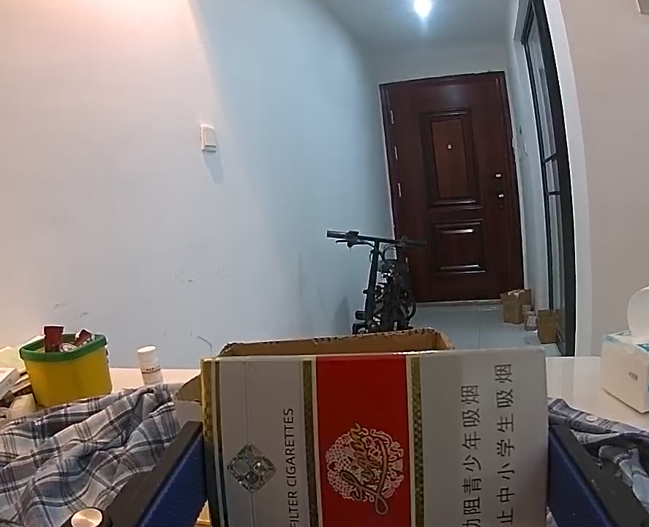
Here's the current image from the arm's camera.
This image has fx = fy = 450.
The spot at (x=424, y=222) and the spot at (x=292, y=283): distance (metres)? No need to be exact.
Answer: 2.4 meters
The spot at (x=257, y=396) and the spot at (x=445, y=137): distance (metres)? No need to be exact.
Answer: 4.2 meters
The spot at (x=431, y=271) and the spot at (x=450, y=200): distance (metres)? No need to be exact.
Answer: 0.7 meters
which one closer to camera, the spot at (x=450, y=200) or the spot at (x=257, y=396)?
Answer: The spot at (x=257, y=396)
For this image, determine the depth of the spot at (x=503, y=223). [metres] No need to be exact.
Answer: 3.9 meters
